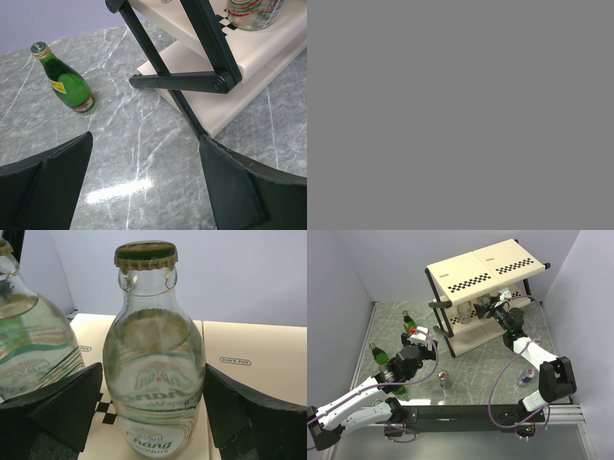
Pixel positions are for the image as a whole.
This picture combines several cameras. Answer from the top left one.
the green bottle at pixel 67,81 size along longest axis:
0.182 m
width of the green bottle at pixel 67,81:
0.053 m
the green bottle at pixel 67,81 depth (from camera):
0.369 m
